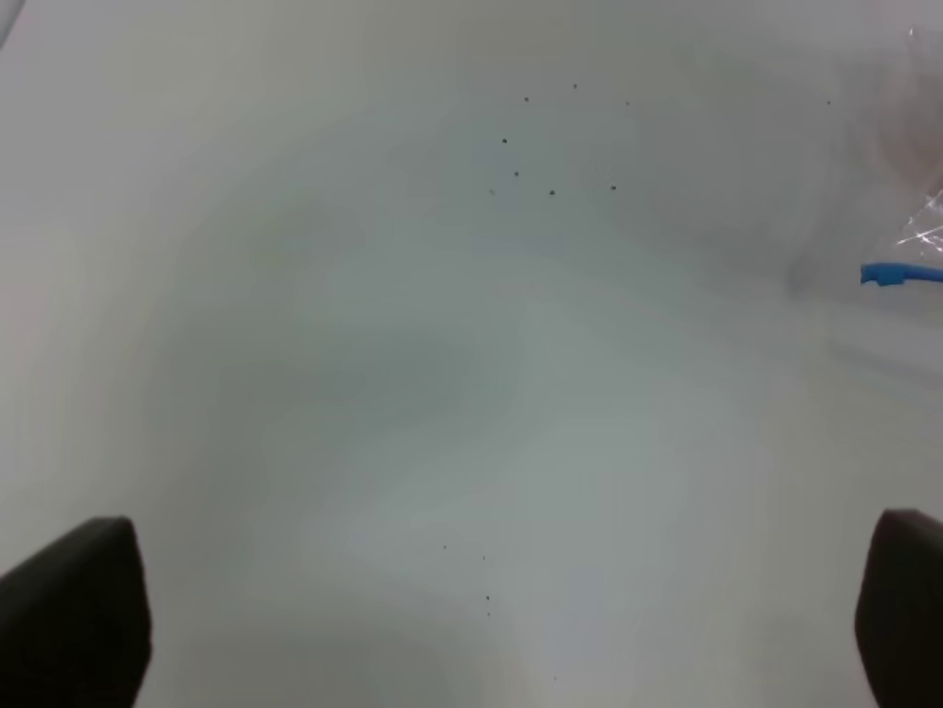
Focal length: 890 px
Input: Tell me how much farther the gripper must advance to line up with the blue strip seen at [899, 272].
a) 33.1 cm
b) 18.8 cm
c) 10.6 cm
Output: a
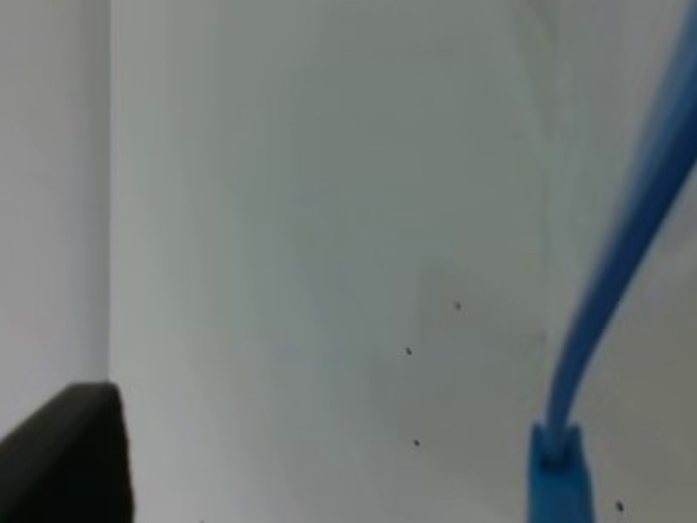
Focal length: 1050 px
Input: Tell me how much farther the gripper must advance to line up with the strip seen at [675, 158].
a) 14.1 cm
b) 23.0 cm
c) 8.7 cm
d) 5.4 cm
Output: c
